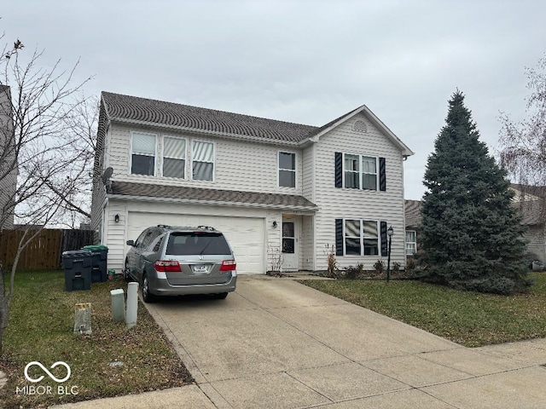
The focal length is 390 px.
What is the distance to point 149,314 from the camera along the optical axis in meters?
7.82

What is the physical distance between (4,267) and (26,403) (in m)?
13.6

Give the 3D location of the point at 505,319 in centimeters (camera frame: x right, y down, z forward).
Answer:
(538, 267, 905)

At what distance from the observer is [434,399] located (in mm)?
4594

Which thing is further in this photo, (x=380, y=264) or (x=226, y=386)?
(x=380, y=264)

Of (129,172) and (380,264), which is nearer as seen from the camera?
(129,172)

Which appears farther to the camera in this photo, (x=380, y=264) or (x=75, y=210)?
(x=75, y=210)

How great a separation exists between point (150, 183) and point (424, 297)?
9.79 m

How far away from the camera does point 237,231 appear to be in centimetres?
1443

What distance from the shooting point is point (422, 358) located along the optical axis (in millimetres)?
6254

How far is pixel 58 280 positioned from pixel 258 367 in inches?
375

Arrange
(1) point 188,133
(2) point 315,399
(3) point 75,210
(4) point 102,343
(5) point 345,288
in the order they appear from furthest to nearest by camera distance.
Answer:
(3) point 75,210 > (1) point 188,133 > (5) point 345,288 > (4) point 102,343 > (2) point 315,399

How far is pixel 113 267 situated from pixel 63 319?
5283 millimetres

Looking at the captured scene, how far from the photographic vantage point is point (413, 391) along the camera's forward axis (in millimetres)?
4820

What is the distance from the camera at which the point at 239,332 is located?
7.06m

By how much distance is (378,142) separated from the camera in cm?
1744

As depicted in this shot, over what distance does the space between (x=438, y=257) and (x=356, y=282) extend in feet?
11.3

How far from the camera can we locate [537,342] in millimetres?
7535

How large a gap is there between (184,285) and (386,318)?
4552 mm

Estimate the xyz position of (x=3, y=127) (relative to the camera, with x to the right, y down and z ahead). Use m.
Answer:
(-3.95, -1.13, 5.73)

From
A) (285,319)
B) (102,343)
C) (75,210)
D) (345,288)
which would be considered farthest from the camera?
(75,210)

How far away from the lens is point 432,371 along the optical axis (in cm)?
565

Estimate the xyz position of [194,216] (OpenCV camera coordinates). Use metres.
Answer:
(-2.76, 0.40, 13.67)
